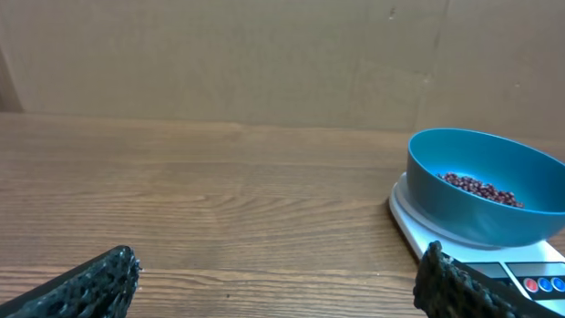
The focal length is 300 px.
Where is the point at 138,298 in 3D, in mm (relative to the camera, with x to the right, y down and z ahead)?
(-128, 124, 260)

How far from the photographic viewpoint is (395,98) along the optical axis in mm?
609

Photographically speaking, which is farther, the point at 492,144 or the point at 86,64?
the point at 86,64

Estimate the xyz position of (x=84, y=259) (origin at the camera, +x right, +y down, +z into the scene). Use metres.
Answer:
(-0.197, 0.100, 0.292)

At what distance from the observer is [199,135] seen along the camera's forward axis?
54.8 centimetres

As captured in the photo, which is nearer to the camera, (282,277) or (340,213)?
(282,277)

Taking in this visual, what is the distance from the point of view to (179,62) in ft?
1.822

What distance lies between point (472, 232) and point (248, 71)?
1.472 ft

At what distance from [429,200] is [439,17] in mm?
408

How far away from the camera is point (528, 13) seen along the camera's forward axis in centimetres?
53.9

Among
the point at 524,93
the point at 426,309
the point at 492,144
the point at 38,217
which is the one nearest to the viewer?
the point at 426,309

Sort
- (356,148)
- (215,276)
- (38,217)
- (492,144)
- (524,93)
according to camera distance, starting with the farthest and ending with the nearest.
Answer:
1. (524,93)
2. (356,148)
3. (492,144)
4. (38,217)
5. (215,276)

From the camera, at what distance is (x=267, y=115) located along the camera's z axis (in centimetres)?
61.5

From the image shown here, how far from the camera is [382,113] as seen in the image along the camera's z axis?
0.623 metres

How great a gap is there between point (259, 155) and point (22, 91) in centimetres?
49.0

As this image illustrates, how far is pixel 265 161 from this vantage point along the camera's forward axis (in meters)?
0.481

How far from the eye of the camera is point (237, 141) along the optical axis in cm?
53.6

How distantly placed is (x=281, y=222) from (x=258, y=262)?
6.7 centimetres

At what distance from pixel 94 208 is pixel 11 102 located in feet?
1.371

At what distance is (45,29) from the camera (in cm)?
51.8

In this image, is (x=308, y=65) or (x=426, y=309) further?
(x=308, y=65)

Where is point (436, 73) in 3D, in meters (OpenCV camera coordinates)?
(0.306, -0.171, 0.586)

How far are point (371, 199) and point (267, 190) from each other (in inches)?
5.72
